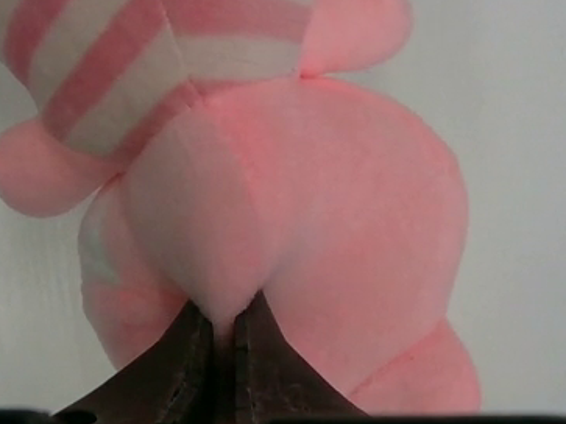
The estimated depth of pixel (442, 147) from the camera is 0.162 m.
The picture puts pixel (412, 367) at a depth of 0.159 m.
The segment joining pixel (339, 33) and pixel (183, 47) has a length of 0.046 m.
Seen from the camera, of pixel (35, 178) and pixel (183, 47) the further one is pixel (35, 178).
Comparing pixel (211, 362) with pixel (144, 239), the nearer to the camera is pixel (211, 362).
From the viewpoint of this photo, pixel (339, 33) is 0.155 m away.
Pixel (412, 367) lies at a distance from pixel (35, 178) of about 0.108 m.
